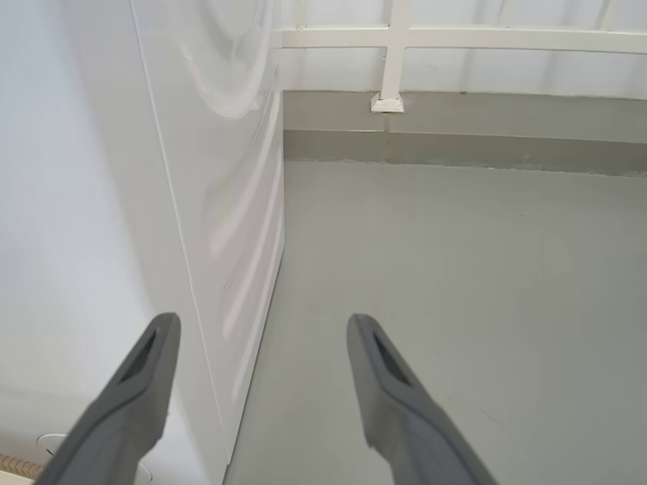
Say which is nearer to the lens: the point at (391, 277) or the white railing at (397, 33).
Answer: The point at (391, 277) sits closer.
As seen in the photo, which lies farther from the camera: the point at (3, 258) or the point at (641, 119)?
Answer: The farther one is the point at (641, 119).
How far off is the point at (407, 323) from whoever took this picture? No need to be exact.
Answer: It's 602 mm away.
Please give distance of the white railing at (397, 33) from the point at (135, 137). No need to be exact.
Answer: My estimate is 847 mm.
